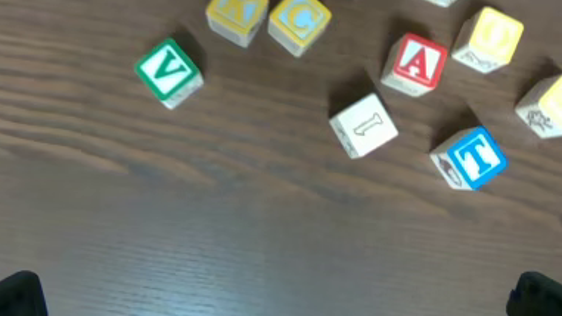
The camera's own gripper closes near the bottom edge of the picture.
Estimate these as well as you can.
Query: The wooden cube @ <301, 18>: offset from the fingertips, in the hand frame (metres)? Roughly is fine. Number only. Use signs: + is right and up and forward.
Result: [+0.02, +0.00, +0.23]
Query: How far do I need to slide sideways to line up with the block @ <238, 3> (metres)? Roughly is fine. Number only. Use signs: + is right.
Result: -0.02
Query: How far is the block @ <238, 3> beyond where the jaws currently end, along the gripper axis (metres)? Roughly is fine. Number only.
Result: 0.24
